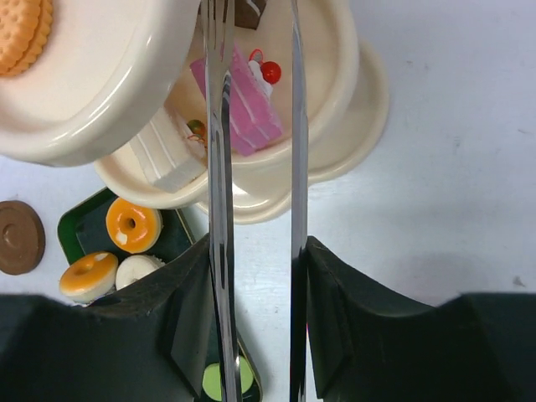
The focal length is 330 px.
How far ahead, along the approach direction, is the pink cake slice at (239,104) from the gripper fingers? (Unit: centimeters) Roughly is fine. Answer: 9 centimeters
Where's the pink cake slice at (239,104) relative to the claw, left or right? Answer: left
